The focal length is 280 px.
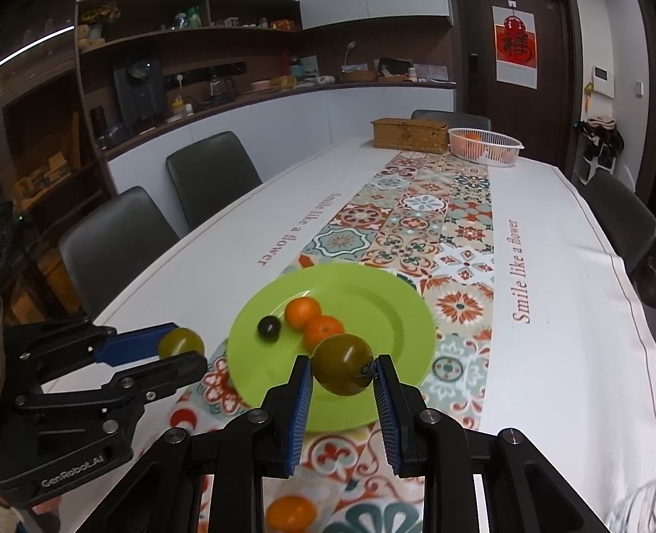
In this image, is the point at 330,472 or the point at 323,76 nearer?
the point at 330,472

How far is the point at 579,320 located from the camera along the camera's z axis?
0.820 feet

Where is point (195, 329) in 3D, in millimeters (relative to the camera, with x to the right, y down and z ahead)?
(-176, 80, 335)

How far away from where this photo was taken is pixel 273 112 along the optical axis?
1.353 m

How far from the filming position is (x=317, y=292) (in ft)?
1.133

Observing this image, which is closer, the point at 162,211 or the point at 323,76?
the point at 162,211

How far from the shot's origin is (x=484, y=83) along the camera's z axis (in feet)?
5.080

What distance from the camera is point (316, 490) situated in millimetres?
171

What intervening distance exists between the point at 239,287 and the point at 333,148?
767 mm

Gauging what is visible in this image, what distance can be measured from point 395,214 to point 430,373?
32.9 cm

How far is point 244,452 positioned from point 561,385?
30.4 cm

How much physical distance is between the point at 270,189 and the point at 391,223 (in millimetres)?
367

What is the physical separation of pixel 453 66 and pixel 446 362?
2062mm

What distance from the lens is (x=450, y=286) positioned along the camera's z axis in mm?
337

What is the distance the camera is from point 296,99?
1.495 meters

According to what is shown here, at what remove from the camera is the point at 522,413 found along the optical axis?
0.187 meters

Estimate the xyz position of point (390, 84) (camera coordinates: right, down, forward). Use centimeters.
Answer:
(38.9, -121.1, 154.4)

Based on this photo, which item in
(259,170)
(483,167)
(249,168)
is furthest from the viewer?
(259,170)

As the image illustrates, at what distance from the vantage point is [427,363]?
0.232 meters

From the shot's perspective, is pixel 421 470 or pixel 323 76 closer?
pixel 421 470

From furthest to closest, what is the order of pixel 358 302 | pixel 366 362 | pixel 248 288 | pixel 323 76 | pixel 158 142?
pixel 323 76 > pixel 158 142 > pixel 248 288 > pixel 358 302 > pixel 366 362

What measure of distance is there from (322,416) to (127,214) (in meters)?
0.859

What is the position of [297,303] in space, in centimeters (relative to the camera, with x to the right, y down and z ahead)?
(-3.2, 3.8, 29.0)
